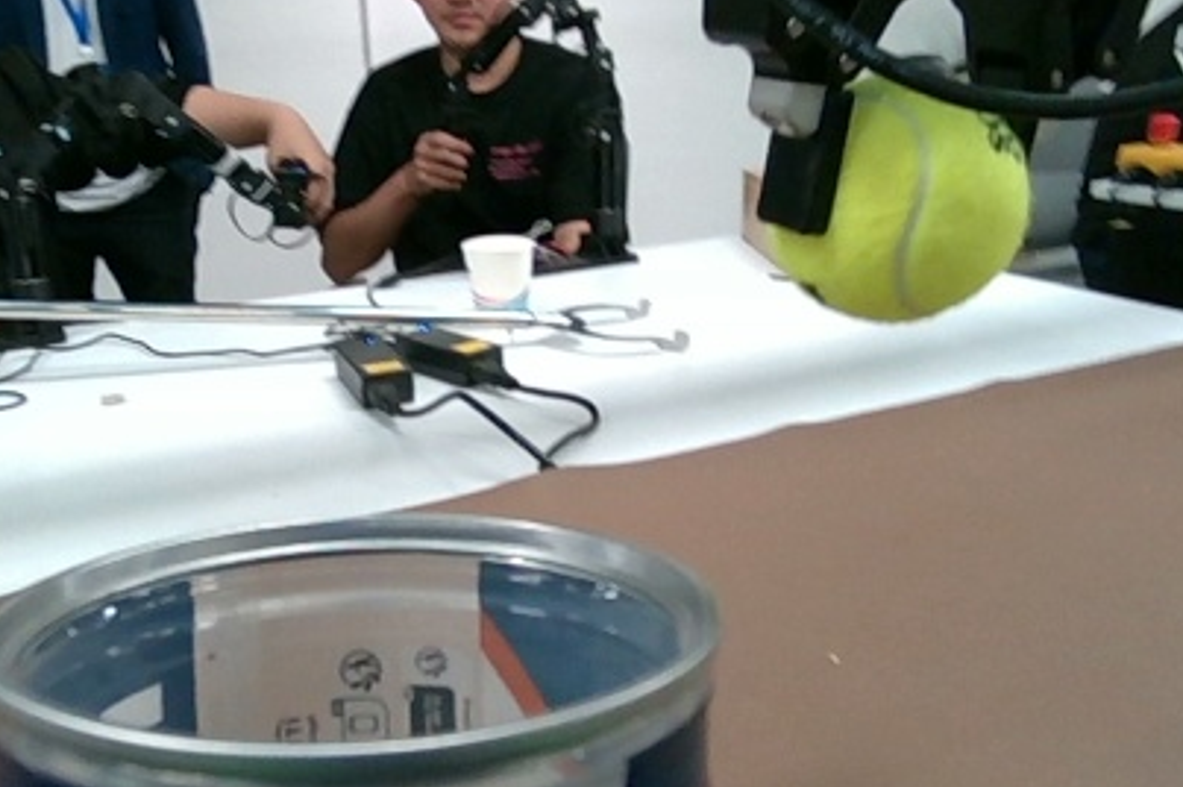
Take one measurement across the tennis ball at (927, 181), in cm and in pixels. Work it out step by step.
Actual size ≈ 6.3 cm
Opposite edges: (846, 310), (972, 112)
Apparent size = √((972 - 846)² + (310 - 112)²) = 235 px
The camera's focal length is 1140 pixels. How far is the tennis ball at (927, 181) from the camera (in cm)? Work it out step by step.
Depth = focal length · actual size / apparent size = 1140 · 6.3 / 235 = 30.6 cm
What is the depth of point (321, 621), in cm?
14.8
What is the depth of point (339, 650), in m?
0.148
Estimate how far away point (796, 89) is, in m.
0.313
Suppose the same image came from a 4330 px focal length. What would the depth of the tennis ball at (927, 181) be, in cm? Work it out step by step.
Depth = focal length · actual size / apparent size = 4330 · 6.3 / 235 = 116.1 cm
